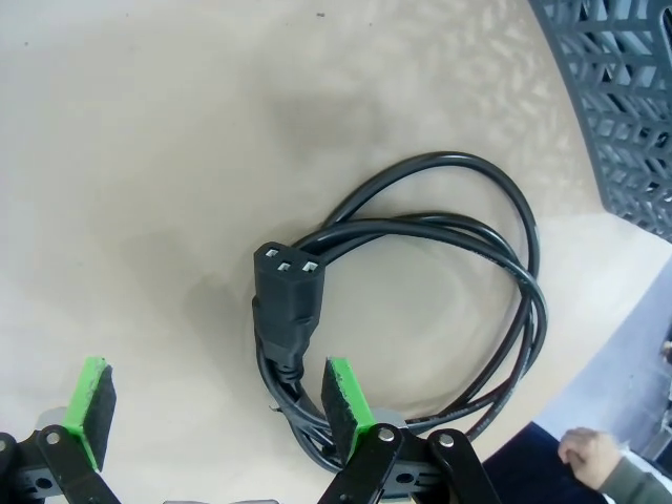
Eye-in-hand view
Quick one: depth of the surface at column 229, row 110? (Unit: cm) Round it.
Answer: 13 centimeters
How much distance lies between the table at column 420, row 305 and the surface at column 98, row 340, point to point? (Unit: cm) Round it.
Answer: 15 centimeters
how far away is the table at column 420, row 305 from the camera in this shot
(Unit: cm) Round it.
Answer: 18 centimeters
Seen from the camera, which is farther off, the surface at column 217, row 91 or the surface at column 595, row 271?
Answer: The surface at column 595, row 271
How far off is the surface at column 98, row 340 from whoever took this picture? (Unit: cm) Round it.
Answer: 14 centimeters
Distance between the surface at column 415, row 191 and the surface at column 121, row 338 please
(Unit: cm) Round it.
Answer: 14 centimeters
